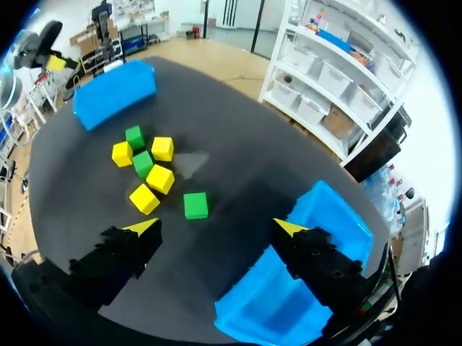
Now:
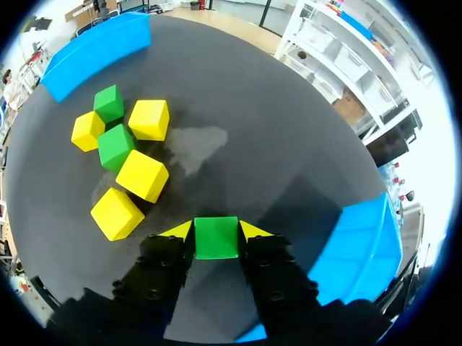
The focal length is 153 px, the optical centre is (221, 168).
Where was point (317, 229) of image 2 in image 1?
[271, 213]
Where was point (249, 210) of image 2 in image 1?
[220, 198]
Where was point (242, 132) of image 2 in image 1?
[217, 155]
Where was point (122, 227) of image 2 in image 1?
[148, 203]
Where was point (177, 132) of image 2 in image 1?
[179, 156]
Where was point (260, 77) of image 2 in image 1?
[232, 115]
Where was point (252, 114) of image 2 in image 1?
[224, 143]
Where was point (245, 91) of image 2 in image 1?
[220, 127]
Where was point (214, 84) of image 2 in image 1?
[201, 125]
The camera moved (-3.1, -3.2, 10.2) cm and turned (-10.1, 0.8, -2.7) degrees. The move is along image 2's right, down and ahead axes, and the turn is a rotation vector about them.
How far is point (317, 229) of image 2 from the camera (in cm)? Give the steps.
Match in image 1: (271, 213)
Lens distortion: too large to triangulate
Depth by eye ≈ 13.1 cm
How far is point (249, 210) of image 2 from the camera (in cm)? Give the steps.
Match in image 1: (220, 198)
Lens distortion: small
With the camera's turn undone = (220, 198) rotated by (10.1, -0.8, 2.7) degrees = (217, 171)
Disparity in y = 171 − 210 = -39 px
Pixels from centre = 171 − 168 = 3 px
Depth = (focal length × move down − pixels from centre × move ahead) ÷ disparity = (153 × (-3.2) − 3 × 10.2) ÷ (-39) = (-489.6 − 30.6) ÷ (-39) = -520.2 ÷ (-39) = 13.3 cm
